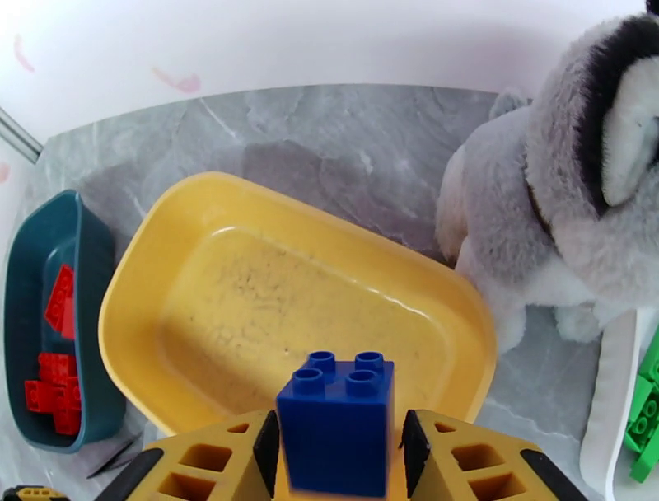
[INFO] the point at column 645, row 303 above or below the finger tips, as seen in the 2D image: Above.
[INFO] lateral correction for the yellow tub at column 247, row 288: Left.
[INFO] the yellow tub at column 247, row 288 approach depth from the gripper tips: 6.2 inches.
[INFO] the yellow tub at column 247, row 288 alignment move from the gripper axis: Left by 2.8 inches; down by 2.2 inches.
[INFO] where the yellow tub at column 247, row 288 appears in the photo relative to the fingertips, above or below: Above.
